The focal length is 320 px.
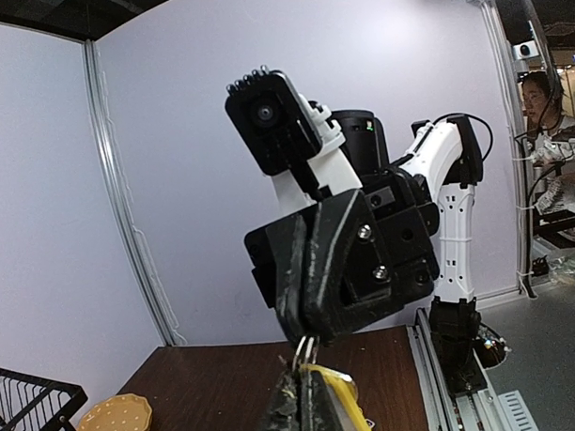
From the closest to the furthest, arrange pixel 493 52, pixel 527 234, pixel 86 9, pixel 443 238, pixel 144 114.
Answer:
pixel 443 238, pixel 493 52, pixel 527 234, pixel 144 114, pixel 86 9

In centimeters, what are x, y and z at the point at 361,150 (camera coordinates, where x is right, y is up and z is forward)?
(5.5, 4.9, 22.9)

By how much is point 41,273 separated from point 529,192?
1.097 m

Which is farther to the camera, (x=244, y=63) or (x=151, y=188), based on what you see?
(x=151, y=188)

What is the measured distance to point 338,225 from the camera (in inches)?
5.03

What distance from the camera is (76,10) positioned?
204.0 centimetres

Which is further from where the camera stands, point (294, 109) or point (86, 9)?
point (86, 9)

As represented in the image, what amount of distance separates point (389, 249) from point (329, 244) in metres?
0.057

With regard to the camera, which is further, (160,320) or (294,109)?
(160,320)

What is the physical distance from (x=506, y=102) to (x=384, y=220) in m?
0.640

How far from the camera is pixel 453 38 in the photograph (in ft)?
1.834

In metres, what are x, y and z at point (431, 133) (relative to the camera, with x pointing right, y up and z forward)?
(0.199, 0.115, 0.399)

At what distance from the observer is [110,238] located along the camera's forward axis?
77.4 cm

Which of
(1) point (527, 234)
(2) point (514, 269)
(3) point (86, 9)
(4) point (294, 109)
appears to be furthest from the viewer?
(3) point (86, 9)

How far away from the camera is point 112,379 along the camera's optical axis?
63.8cm

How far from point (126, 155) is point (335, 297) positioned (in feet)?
2.798

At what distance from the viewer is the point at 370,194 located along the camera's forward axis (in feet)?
0.558

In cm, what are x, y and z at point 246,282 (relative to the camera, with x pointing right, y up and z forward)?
(-10.6, -17.1, 79.7)

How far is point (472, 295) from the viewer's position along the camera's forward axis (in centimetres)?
44.5

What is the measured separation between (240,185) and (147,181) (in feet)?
0.893

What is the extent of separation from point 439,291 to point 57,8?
3.235 meters

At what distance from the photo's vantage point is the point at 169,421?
521 millimetres

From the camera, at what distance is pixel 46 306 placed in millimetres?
525
